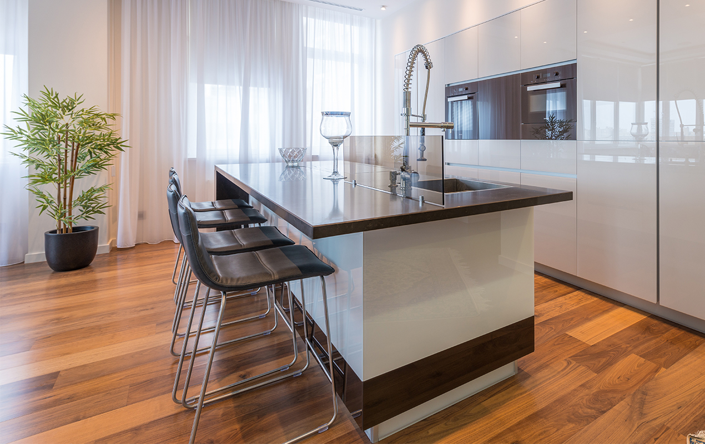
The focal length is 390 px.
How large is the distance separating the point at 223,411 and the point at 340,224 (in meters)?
1.05

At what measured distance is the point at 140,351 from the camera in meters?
2.08

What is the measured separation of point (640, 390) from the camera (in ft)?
5.59

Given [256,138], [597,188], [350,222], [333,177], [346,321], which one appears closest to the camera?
[350,222]

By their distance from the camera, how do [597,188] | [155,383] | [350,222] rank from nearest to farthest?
[350,222] < [155,383] < [597,188]

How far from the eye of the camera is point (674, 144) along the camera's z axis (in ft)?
7.22

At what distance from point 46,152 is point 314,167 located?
2.44m

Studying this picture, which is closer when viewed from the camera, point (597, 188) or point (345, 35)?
point (597, 188)

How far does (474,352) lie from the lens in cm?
164

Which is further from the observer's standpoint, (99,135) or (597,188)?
(99,135)

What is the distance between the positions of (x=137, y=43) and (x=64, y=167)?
5.03ft

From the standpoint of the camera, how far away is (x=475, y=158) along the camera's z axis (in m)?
3.59

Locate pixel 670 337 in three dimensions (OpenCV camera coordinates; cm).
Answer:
(178, 65, 219)

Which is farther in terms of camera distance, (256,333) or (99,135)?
(99,135)

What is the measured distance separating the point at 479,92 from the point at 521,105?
49cm

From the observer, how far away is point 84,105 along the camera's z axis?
366cm

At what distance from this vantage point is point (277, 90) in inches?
185

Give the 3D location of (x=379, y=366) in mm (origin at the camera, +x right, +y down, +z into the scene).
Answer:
(97, 521, 1409)

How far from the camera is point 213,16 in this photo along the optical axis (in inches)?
168

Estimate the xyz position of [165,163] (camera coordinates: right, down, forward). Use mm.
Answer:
(-2029, -636, 4250)

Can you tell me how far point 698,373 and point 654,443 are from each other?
0.69 meters

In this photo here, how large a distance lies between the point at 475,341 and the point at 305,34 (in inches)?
172

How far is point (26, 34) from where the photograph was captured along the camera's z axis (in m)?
3.46
